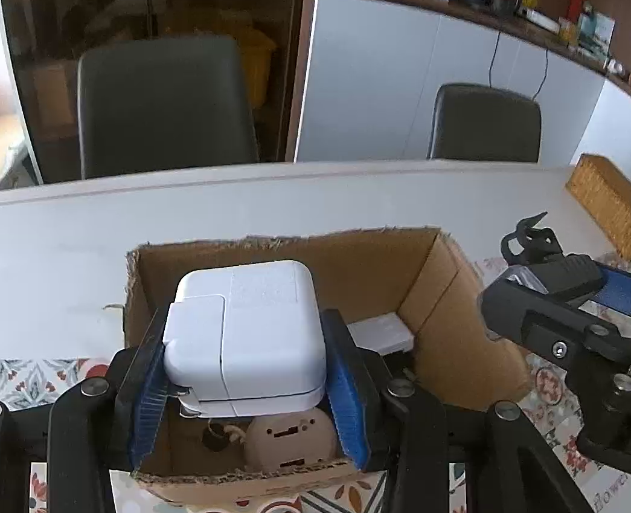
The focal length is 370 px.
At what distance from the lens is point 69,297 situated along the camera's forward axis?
1.107 feet

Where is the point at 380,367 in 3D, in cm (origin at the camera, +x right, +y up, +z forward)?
(1.7, -2.8, 8.9)

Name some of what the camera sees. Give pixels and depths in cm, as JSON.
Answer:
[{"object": "white square plastic power adapter", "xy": [246, 345], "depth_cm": 8.8}, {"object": "open brown cardboard box", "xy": [463, 296], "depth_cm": 26.7}, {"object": "white table", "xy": [40, 260], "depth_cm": 35.7}]

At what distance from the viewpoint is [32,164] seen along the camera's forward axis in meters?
0.953

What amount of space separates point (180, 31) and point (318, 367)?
1.083 m

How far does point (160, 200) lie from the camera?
465mm

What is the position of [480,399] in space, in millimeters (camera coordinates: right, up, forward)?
(127, -106, 245)

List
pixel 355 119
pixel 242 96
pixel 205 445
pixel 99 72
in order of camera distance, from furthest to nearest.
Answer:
1. pixel 355 119
2. pixel 242 96
3. pixel 99 72
4. pixel 205 445

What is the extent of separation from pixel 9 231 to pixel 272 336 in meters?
0.487

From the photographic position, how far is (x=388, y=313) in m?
0.349

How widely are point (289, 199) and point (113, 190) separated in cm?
25.3

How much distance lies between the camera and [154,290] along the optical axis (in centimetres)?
23.9

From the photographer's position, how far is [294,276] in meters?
0.105

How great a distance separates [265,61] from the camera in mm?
1018

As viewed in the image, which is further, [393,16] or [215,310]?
[393,16]

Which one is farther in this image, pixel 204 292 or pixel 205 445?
pixel 205 445

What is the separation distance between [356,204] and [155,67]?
0.521m

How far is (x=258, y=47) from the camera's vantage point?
0.973 metres
